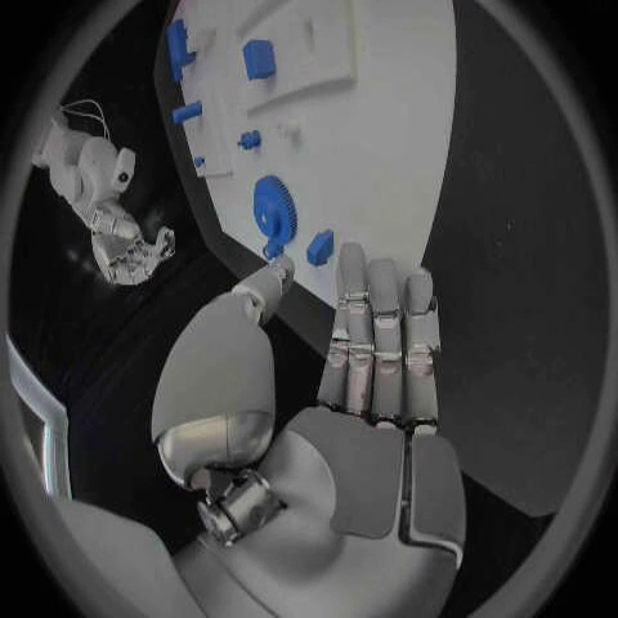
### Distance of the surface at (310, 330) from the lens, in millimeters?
293

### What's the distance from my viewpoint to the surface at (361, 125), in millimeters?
76

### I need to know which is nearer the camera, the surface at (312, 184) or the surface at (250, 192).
surface at (312, 184)

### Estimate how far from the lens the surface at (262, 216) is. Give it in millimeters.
164

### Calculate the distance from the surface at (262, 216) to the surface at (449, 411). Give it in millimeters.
258

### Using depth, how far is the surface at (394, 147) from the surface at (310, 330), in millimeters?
246

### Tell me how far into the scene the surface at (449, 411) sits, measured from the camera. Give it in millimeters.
140

